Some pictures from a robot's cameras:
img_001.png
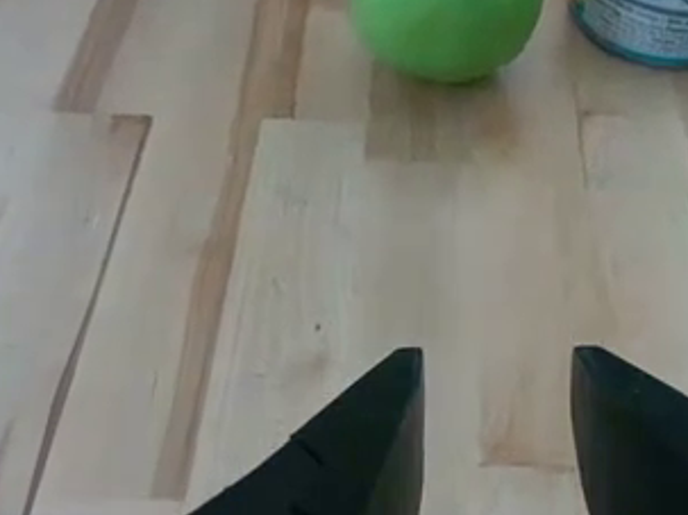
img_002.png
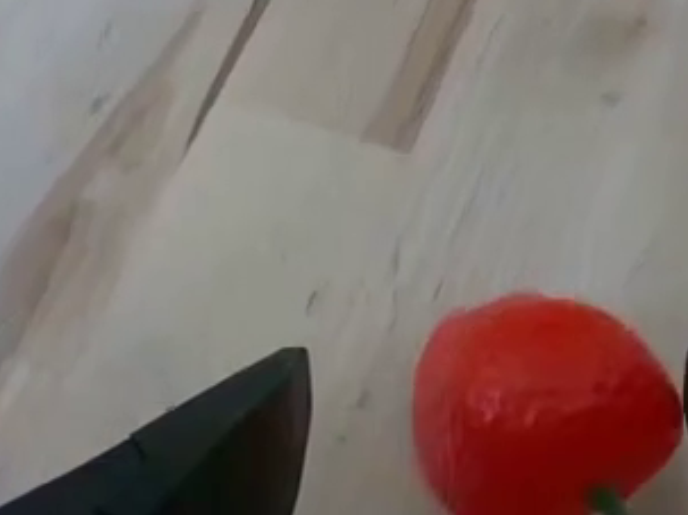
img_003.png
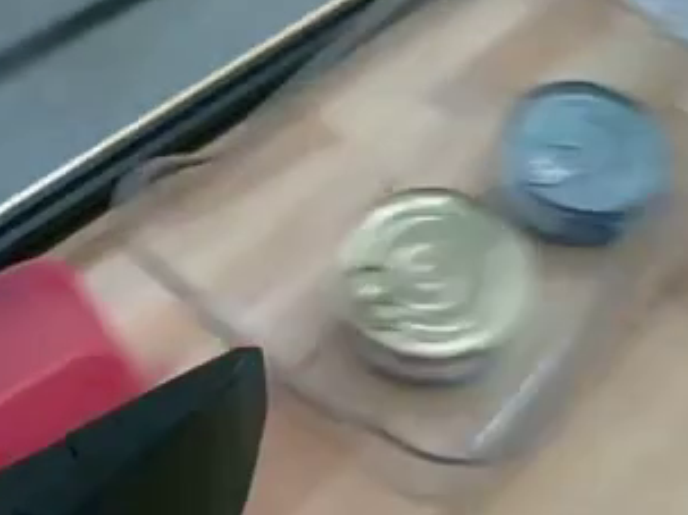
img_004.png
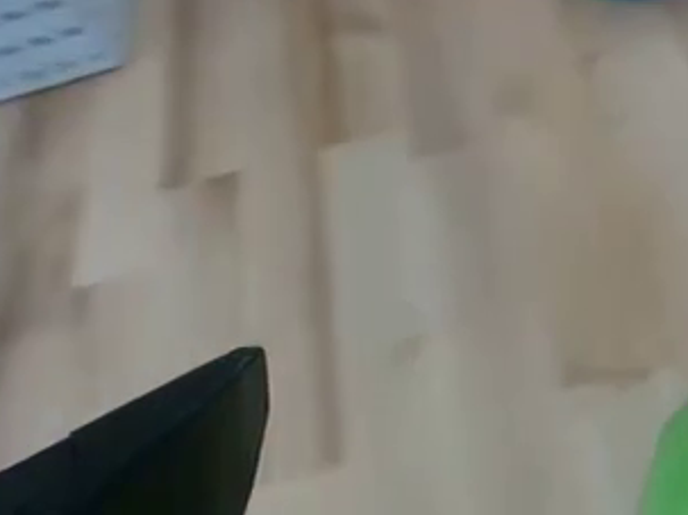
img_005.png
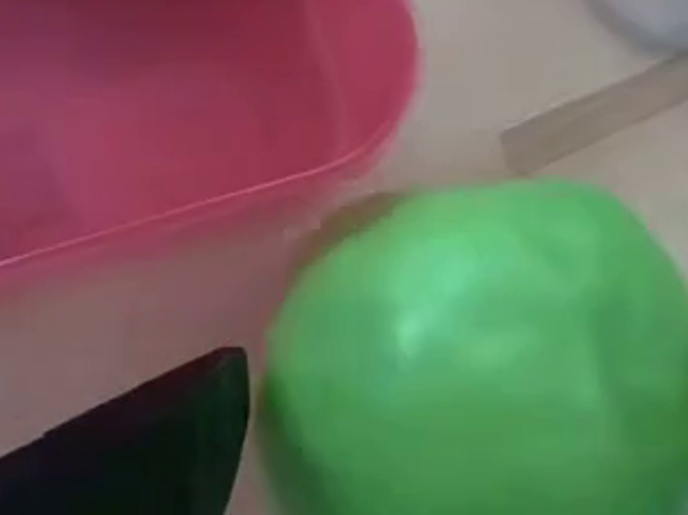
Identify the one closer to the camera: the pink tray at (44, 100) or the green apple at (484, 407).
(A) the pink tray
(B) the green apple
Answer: B
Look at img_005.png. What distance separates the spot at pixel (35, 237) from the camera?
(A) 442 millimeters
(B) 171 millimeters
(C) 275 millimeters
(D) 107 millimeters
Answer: B
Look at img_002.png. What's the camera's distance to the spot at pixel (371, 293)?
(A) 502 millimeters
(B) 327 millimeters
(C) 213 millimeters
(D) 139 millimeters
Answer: D
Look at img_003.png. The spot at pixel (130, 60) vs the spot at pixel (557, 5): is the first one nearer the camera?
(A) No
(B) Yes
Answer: A
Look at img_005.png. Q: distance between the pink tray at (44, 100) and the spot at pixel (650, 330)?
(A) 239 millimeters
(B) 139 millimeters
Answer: B
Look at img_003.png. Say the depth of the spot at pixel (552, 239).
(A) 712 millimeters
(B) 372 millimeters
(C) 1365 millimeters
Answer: B
